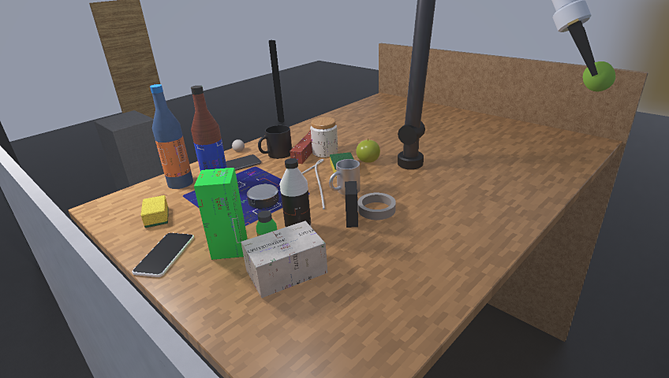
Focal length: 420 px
Out of the box located at (302, 149) and point (319, 363), the one further from the camera is the box located at (302, 149).
Seen from the camera, the jar located at (324, 137) lies at a depth of 1.36 meters.
The distance between the lens and the mug located at (277, 142) is 1.39 meters.
